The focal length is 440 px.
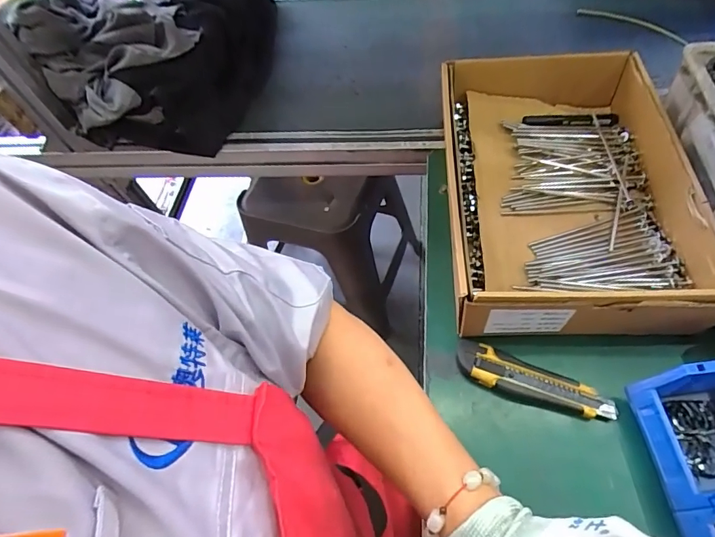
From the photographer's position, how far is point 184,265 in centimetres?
23.9

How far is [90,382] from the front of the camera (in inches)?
7.32

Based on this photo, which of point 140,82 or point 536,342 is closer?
point 536,342

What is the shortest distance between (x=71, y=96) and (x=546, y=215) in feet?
2.210

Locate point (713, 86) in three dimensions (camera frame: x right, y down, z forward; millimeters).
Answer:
(378, -193, 427)

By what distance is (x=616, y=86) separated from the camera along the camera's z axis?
0.581 m

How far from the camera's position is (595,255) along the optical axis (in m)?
0.479

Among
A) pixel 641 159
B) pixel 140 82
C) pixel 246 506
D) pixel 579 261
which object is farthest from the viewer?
pixel 140 82

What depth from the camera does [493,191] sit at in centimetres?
53.0

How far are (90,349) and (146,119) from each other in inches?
23.42

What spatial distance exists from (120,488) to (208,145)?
0.614 metres

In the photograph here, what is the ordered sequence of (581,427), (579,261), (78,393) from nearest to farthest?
(78,393) < (581,427) < (579,261)

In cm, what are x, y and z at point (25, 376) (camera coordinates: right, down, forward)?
(-11.6, 3.7, 17.1)

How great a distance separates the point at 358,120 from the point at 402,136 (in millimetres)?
169

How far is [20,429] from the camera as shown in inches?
6.33

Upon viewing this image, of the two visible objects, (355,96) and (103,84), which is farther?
(355,96)

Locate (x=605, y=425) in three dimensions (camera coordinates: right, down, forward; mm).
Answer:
(245, 154, 424)

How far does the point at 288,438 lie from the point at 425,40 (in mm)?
838

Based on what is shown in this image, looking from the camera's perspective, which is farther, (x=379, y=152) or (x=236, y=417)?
(x=379, y=152)

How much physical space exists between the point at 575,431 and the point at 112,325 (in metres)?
0.421

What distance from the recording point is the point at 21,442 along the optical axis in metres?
0.161

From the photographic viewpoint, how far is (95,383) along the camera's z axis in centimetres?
18.7

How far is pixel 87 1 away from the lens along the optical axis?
716 mm
